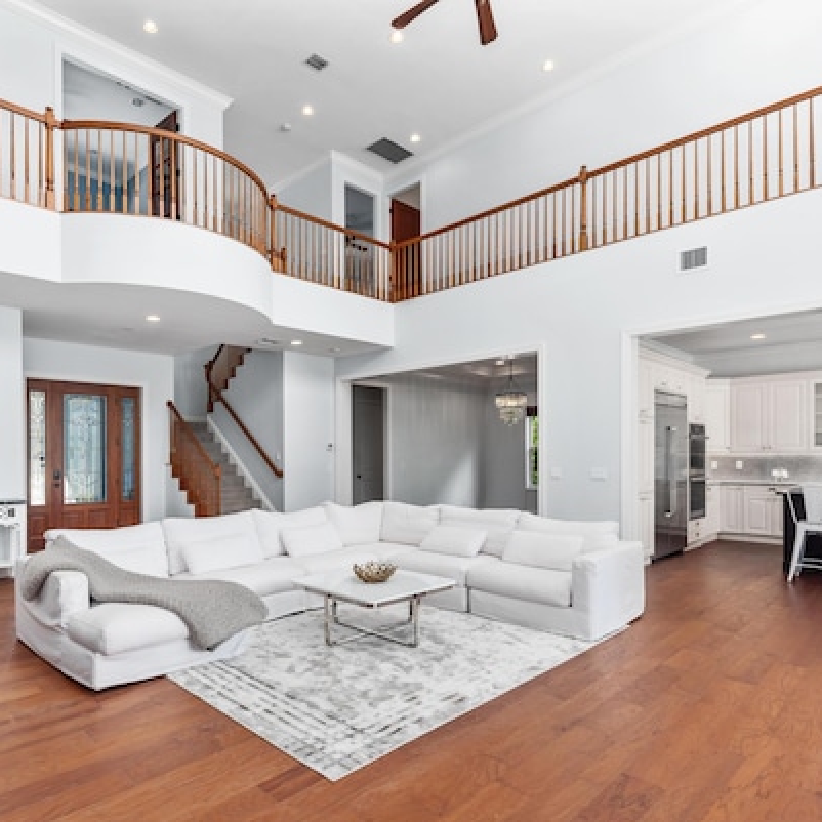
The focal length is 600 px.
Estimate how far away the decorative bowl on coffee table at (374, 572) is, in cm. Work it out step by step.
Opposite edges: (352, 569), (397, 569)
True size ≈ 31.9 cm
Size in the image = 397 - 352 = 45 px
Distance = focal length * true size / size in the image = 600 * 31.9 / 45 = 425.3 cm
